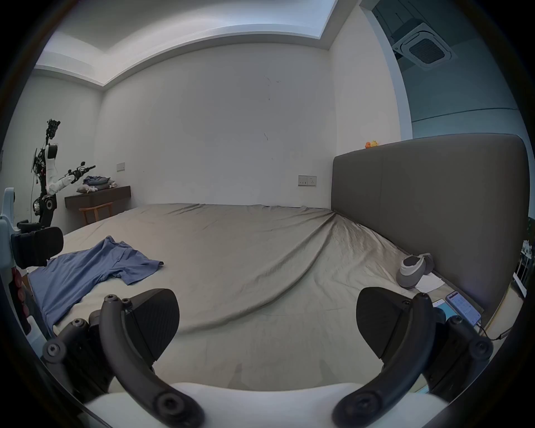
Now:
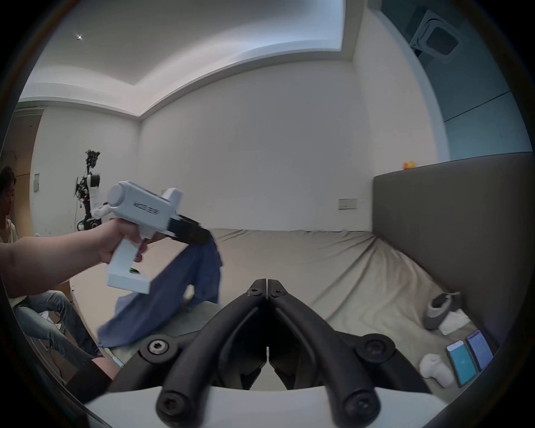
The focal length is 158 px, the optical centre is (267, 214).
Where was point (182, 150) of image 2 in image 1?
[142, 121]
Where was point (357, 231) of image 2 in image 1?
[316, 208]
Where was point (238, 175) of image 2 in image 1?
[197, 148]
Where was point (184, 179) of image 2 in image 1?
[141, 152]
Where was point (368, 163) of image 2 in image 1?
[330, 144]
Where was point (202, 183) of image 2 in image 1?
[159, 155]
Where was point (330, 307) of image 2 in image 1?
[299, 267]
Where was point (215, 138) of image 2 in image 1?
[178, 109]
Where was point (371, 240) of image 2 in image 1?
[331, 215]
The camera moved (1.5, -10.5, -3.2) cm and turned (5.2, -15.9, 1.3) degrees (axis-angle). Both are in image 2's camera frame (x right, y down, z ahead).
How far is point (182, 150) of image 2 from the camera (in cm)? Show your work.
In image 1: (142, 121)
Lens distortion: too large to triangulate
Depth by eye: about 168.6 cm
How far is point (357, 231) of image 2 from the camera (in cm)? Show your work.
In image 1: (316, 208)
Lens distortion: too large to triangulate
Depth by eye: about 132.9 cm
